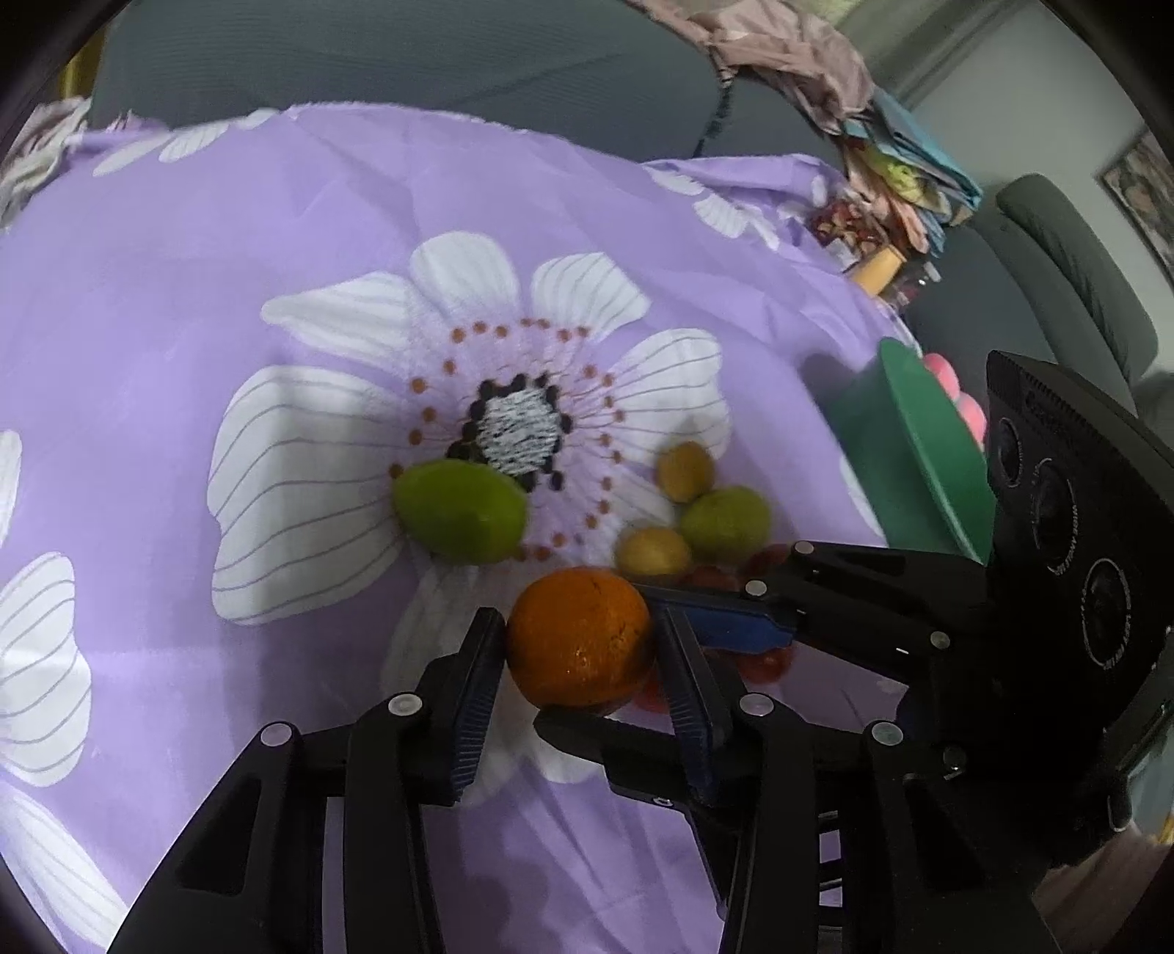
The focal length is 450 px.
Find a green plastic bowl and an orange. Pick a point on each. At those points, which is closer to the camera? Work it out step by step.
Green plastic bowl: pixel (910, 448), depth ~ 20.1 cm
Orange: pixel (580, 643), depth ~ 10.4 cm
Compare the depths: 10.4 < 20.1
Answer: orange
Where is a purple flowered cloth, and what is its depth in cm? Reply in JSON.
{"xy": [254, 316], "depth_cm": 12.4}
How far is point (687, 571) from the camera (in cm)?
17.2
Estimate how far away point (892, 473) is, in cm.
21.6
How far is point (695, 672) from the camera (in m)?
0.087
